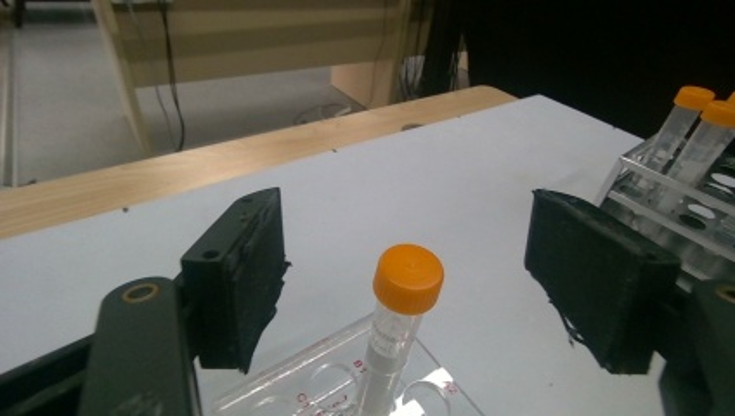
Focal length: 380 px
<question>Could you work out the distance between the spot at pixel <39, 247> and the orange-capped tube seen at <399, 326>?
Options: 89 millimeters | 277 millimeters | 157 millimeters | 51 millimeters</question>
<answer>277 millimeters</answer>
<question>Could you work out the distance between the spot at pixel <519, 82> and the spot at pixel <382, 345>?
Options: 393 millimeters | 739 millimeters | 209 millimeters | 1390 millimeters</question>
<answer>1390 millimeters</answer>
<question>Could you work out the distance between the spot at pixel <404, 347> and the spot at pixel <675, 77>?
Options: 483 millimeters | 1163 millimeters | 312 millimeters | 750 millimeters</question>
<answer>1163 millimeters</answer>
